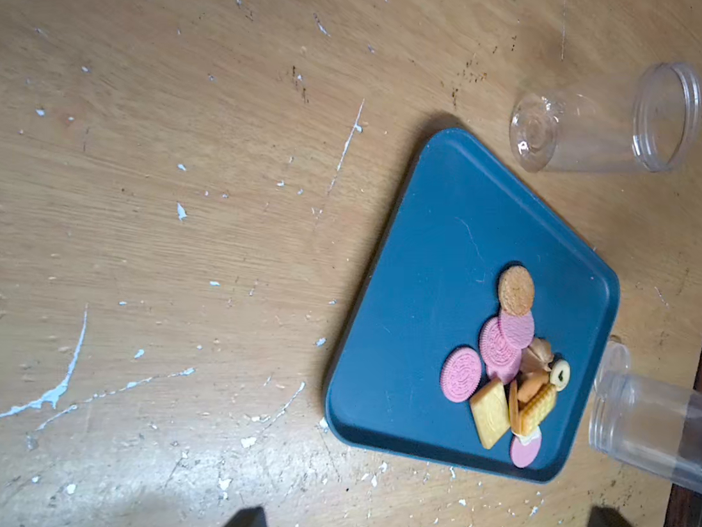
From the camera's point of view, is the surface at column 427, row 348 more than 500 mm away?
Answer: No
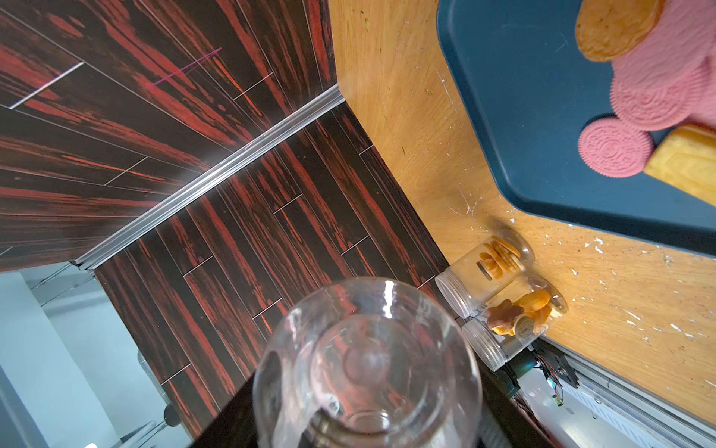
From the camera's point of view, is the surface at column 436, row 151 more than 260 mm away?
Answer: Yes
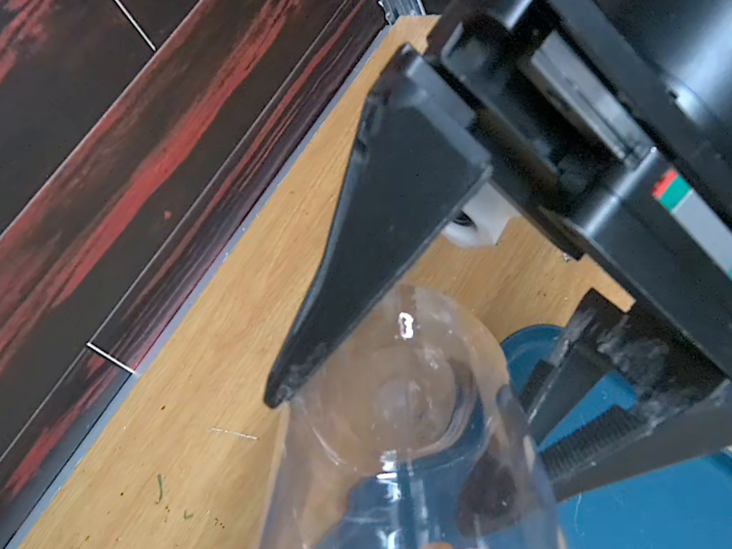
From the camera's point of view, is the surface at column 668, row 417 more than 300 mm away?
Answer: No
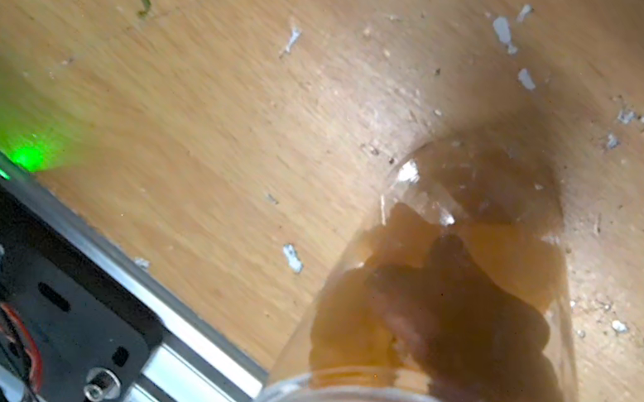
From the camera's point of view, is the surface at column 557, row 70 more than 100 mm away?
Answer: Yes
